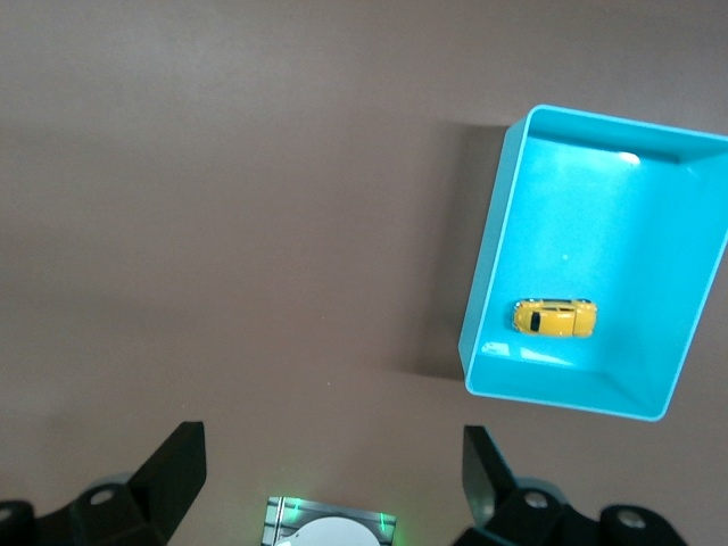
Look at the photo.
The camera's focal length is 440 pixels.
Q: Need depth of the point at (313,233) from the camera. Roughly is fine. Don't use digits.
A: fifty-seven centimetres
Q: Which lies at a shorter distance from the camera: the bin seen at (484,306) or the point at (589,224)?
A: the bin seen at (484,306)
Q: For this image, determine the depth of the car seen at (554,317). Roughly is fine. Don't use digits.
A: fifty-five centimetres
